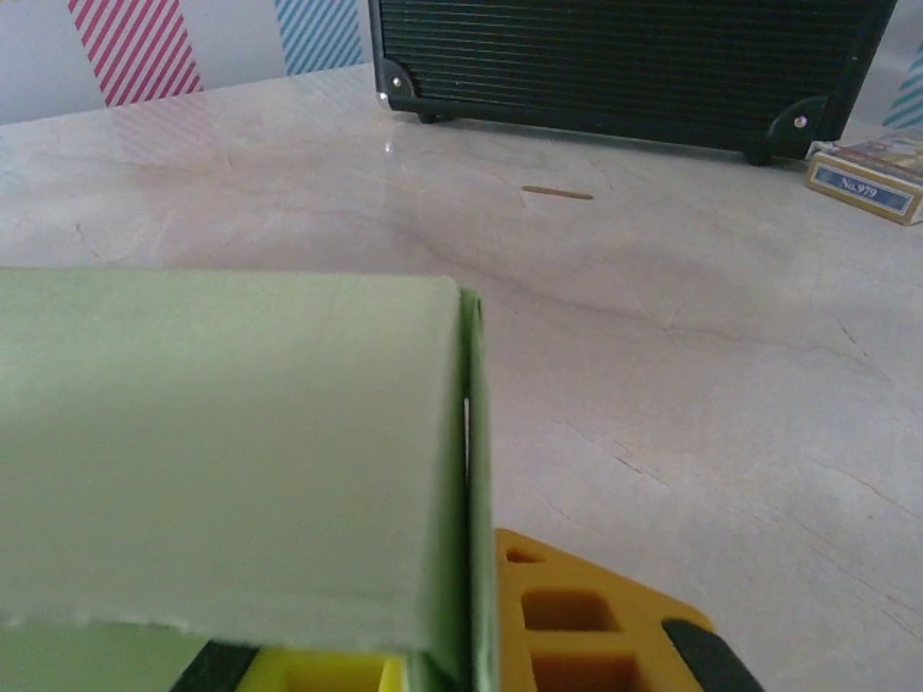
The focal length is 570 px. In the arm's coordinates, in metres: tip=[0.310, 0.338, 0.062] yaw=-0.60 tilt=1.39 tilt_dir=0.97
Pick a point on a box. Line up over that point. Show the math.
Box: at (245, 460)
Going straight down, the gripper lands at: (463, 689)
Offset right in the picture ≈ -0.020 m
Offset up in the picture ≈ -0.016 m, after correcting for the viewing angle (in raw pixels, the point is above the landing spot)
Picture right, in the arm's axes = (cos(yaw), sin(yaw)) = (cos(-0.60), sin(-0.60)) = (0.825, -0.565)
Picture up, in the arm's axes = (-sin(yaw), cos(yaw)) = (0.565, 0.825)
Move = offset right × picture right + offset up × picture up = -0.020 × (0.825, -0.565) + (-0.016) × (0.565, 0.825) = (-0.026, -0.002) m
New position = tip + move = (0.310, 0.338) + (-0.026, -0.002) = (0.284, 0.336) m
Distance to move = √((-0.026)² + (-0.002)²) = 0.026 m
Lined up already (within 0.02 m)? 0.026 ≥ 0.02, so no
